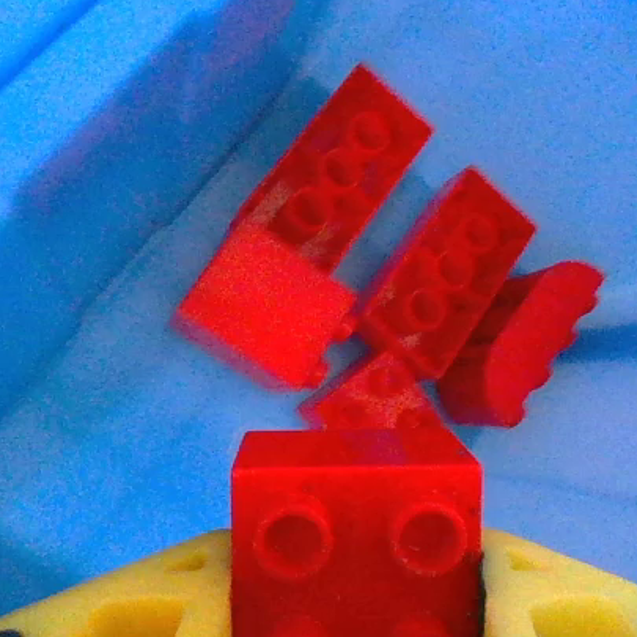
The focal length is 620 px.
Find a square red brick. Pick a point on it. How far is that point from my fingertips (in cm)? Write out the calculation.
Where the fingertips would meet: pixel (354, 567), depth ≈ 9.3 cm
Square red brick: pixel (356, 576), depth ≈ 7.5 cm
Ahead = object depth − fingertip depth = 7.5 − 9.3 = -1.8 cm
Right of the fingertips ≈ 0.0 cm
Down from the fingertips ≈ -0.6 cm
Straight-line distance = √(ahead² + right² + down²) = √((-1.8)² + 0.0² + (-0.6)²) = 1.9 cm
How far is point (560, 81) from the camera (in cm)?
15.3
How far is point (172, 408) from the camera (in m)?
0.184
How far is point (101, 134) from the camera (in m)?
0.087
